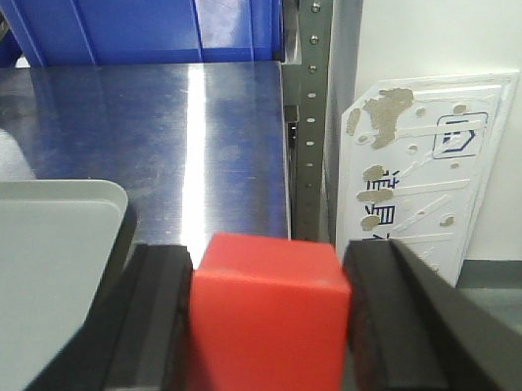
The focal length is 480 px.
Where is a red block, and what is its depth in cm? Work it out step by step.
Position in the image: (265, 318)
Edges: (189, 312), (348, 320)
Span in pixels = √((348 − 189)² + (320 − 312)²) = 159 px
True span ≈ 3.2 cm
Depth = focal length × true span / span in pixels = 480 × 3.2 / 159 = 9.7 cm
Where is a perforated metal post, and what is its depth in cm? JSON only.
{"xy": [311, 72], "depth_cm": 77.3}
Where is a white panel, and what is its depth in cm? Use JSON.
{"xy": [424, 171], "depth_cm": 97.9}
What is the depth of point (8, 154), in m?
0.474
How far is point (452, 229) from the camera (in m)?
1.084
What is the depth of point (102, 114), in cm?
52.5
